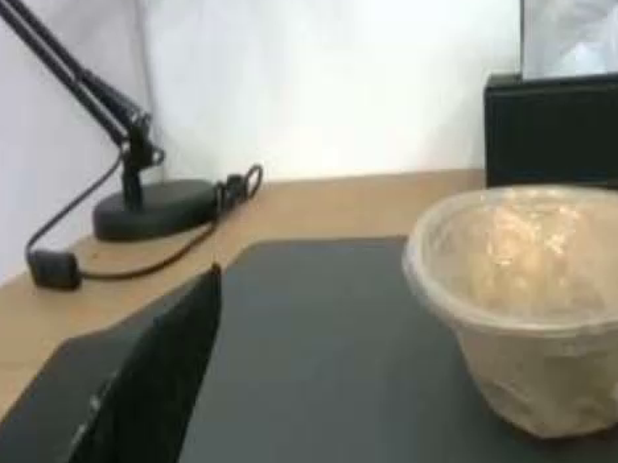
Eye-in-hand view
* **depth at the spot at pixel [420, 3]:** 839mm.
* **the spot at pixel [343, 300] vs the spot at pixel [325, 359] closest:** The spot at pixel [325, 359].
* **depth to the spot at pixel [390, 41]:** 859mm.
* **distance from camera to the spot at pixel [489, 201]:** 407mm.
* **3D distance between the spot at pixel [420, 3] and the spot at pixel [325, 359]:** 520mm.
